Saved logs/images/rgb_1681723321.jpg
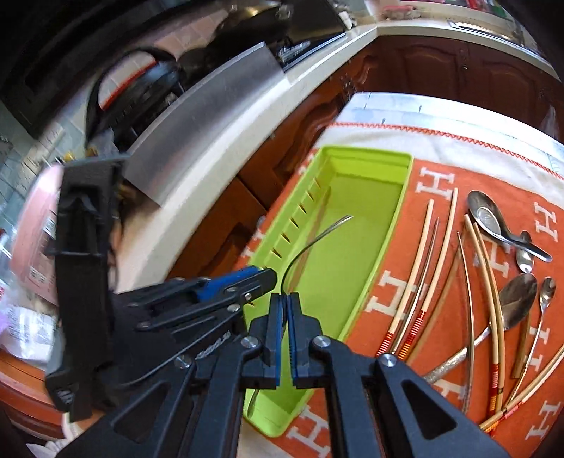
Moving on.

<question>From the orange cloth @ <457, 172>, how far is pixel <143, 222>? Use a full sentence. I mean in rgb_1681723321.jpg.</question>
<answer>Pixel <143, 222> lies at a distance from the orange cloth @ <457, 172> of about 452 mm.</answer>
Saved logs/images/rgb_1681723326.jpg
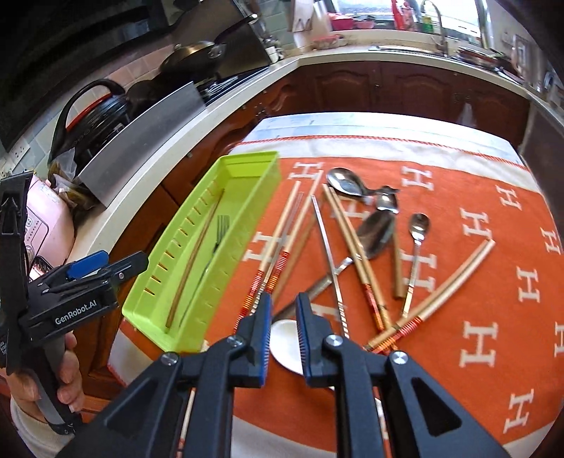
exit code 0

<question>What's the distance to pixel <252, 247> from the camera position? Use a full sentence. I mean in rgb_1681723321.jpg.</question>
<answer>The range from the camera to pixel <252, 247> is 285 mm.</answer>
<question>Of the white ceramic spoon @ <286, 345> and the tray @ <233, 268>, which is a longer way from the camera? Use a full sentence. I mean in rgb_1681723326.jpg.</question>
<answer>As for the white ceramic spoon @ <286, 345> and the tray @ <233, 268>, the farther away is the tray.</answer>
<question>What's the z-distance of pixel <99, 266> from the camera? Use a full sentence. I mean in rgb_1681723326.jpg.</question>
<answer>The distance from the camera to pixel <99, 266> comes out to 182 mm.</answer>
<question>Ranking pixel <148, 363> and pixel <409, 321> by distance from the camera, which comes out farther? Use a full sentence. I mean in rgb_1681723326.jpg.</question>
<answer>Ranking pixel <148, 363> and pixel <409, 321> by depth, the farther comes out as pixel <148, 363>.</answer>
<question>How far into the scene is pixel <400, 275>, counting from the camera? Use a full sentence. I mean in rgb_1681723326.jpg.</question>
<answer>The depth of pixel <400, 275> is 190 mm.</answer>
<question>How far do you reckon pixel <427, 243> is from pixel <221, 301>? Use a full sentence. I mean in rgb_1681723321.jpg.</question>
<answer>The distance from pixel <427, 243> to pixel <221, 301> is 195 mm.</answer>
